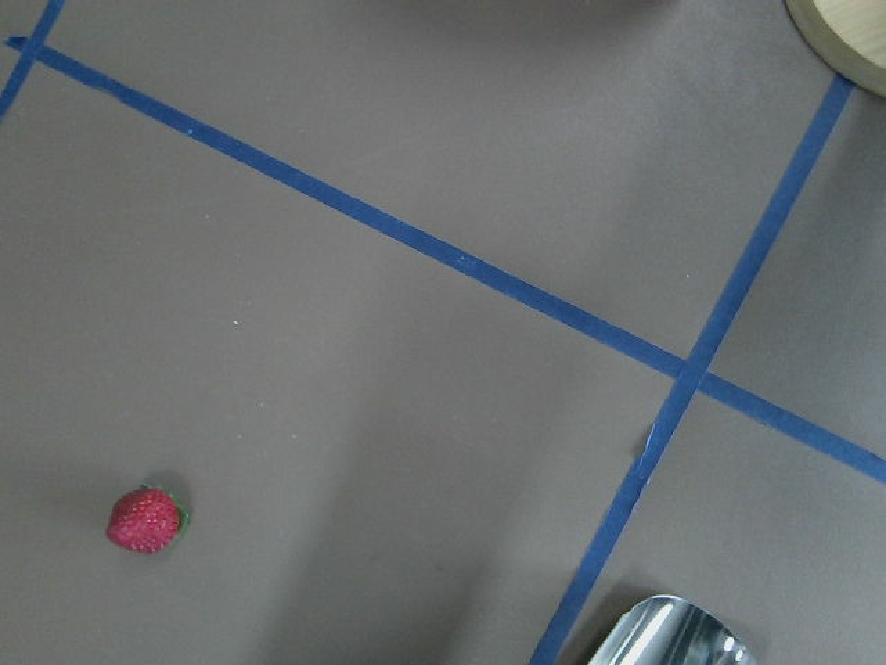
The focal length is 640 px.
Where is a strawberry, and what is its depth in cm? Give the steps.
Pixel: (146, 522)
Edges: (121, 498), (167, 544)
Size in the image = sqrt((167 - 121)**2 + (544 - 498)**2) = 65 px
True size ~ 3.2 cm
Depth = focal length * true size / size in the image = 640 * 3.2 / 65 = 31.5 cm
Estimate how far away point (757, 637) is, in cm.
28.8
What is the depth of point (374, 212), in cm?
32.5
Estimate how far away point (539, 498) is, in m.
0.305
